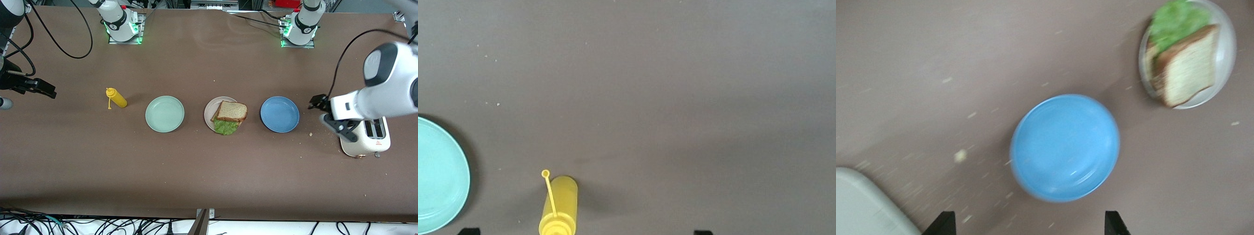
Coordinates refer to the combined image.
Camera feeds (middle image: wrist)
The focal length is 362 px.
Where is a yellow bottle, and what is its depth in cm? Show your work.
Position in the image: (559, 210)
Opposite edges: (544, 209), (577, 212)
Size in the image = sqrt((577 - 544)^2 + (212 - 209)^2) = 33 px
Actual size: about 4.6 cm
Distance from the camera = focal length * actual size / size in the image = 362 * 4.6 / 33 = 50.5 cm
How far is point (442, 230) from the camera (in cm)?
59.7
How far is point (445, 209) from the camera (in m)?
0.578
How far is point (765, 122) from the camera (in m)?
0.603
